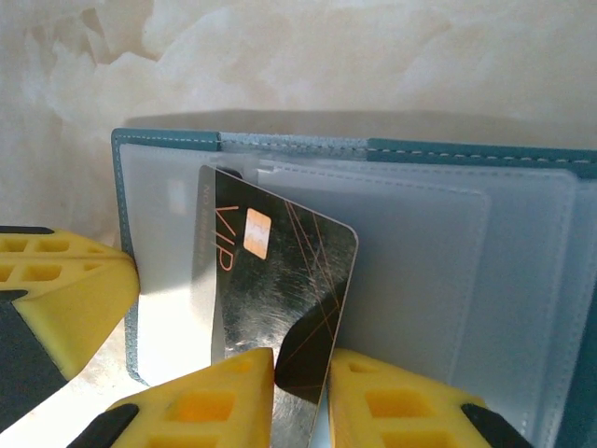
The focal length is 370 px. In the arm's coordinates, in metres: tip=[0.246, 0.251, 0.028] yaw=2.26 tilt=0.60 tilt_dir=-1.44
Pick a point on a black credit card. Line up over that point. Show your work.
Black credit card: pixel (281, 281)
Where the gripper would land: (304, 363)
Offset right in the image ~ -0.008 m
Offset up in the image ~ 0.021 m
Image right, in the arm's axes = (cos(yaw), sin(yaw)) = (cos(2.26), sin(2.26)) = (-0.636, 0.772)
Image up, in the arm's axes = (-sin(yaw), cos(yaw)) = (-0.772, -0.636)
Move = offset right * image right + offset up * image up = -0.008 * (-0.636, 0.772) + 0.021 * (-0.772, -0.636) = (-0.011, -0.020) m
New position = tip + move = (0.246, 0.251) + (-0.011, -0.020) = (0.235, 0.231) m
Length of the move = sqrt((-0.011)**2 + (-0.020)**2) = 0.023 m
Lined up before moving (within 0.02 m)? 0.023 >= 0.02, so no
